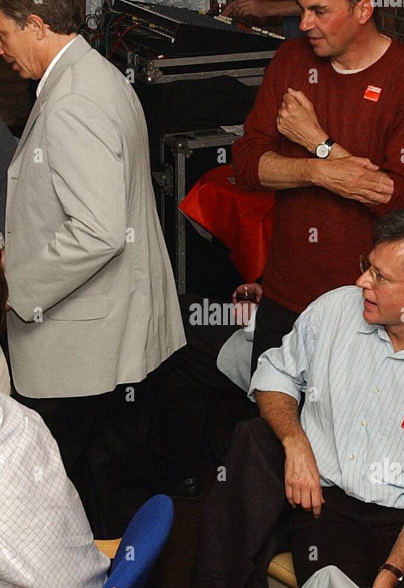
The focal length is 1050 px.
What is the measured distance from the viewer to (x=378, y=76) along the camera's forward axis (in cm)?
237

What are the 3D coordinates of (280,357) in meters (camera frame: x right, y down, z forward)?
(0.18, 0.14, 2.33)

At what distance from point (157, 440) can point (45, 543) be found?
1.44 m

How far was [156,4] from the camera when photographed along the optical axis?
4986mm

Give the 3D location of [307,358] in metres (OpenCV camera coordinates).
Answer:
(0.23, 0.14, 2.29)

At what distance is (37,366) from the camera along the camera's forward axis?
90.7 inches

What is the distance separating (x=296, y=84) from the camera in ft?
8.13

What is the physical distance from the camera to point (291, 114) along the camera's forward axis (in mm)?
2413

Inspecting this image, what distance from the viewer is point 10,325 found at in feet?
7.65

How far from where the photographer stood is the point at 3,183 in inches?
127

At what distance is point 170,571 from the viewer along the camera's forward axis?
2.81 meters

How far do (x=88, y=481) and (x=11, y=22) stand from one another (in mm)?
1026

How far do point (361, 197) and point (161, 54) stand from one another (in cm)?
201

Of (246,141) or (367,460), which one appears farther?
(246,141)

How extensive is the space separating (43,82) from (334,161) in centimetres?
66

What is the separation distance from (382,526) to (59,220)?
36.2 inches

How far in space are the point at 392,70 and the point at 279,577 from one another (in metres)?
1.14

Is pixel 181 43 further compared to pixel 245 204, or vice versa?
pixel 181 43

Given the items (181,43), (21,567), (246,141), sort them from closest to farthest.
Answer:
(21,567) < (246,141) < (181,43)

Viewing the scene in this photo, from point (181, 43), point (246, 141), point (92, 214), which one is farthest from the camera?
point (181, 43)

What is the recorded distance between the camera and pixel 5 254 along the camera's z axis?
233cm

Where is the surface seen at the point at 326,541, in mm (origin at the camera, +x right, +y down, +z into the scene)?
(251, 498, 2080)

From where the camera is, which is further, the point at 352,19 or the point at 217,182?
the point at 217,182
